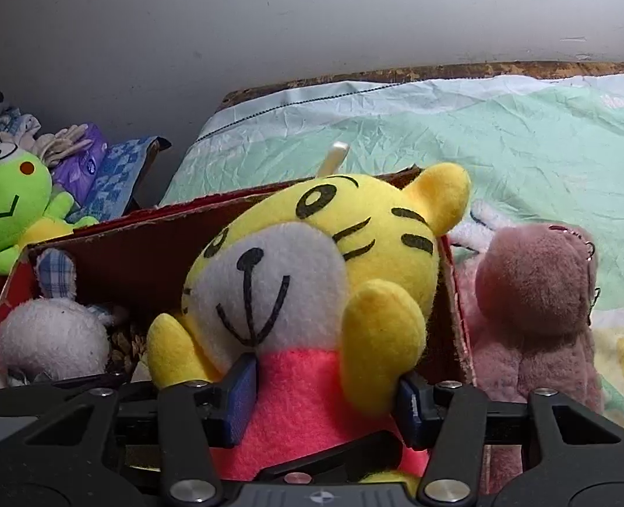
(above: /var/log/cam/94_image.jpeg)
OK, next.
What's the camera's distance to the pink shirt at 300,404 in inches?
Somewhere near 5.2 inches.
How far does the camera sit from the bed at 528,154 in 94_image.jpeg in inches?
Its depth is about 15.6 inches.
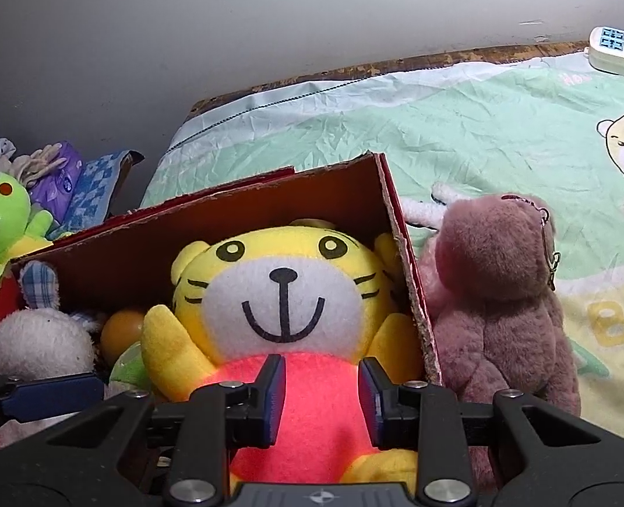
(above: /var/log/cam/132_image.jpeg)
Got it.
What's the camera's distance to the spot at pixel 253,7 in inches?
That's 21.5 inches.
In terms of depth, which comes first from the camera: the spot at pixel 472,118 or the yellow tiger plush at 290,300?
The yellow tiger plush at 290,300 is closest.
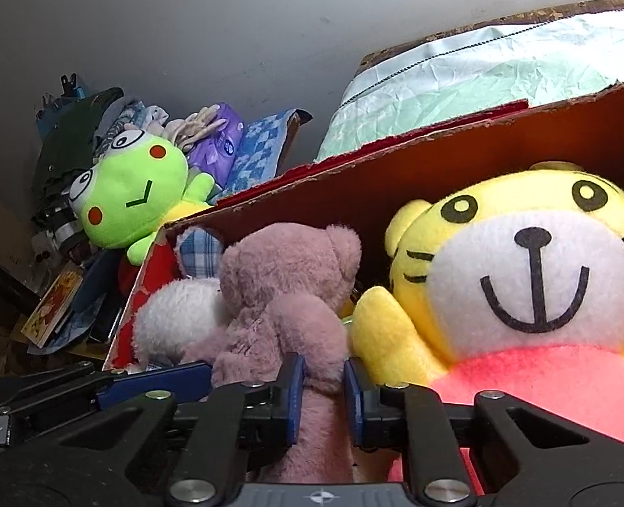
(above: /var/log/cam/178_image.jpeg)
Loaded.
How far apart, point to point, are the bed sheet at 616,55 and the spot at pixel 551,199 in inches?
roughly 12.9 inches
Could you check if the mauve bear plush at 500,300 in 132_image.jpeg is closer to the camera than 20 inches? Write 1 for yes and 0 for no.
1
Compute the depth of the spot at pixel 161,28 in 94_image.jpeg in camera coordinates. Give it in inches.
Maybe 22.9 inches.
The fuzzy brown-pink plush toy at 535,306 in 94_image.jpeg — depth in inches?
I'd estimate 6.9 inches.
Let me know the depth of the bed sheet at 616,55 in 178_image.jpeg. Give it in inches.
It's about 12.6 inches away.
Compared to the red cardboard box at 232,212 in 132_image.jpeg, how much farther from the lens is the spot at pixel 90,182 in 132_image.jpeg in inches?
Close to 13.9 inches.
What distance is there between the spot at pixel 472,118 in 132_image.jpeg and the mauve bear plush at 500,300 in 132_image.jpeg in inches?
Around 12.2 inches, point to point.
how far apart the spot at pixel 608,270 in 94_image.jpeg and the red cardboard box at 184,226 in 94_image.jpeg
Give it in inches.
I'd say 12.5 inches.
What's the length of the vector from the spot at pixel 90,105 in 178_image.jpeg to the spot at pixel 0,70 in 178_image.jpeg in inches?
That's roughly 20.1 inches.
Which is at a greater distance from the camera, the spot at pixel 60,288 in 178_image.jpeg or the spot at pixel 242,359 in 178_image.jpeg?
The spot at pixel 60,288 in 178_image.jpeg is farther.
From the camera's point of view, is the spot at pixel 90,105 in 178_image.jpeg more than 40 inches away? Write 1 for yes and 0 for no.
0
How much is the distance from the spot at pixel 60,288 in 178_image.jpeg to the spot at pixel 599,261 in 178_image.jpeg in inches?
Around 31.7 inches.
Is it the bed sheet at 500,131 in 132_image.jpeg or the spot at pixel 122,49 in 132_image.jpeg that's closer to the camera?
It's the bed sheet at 500,131 in 132_image.jpeg.
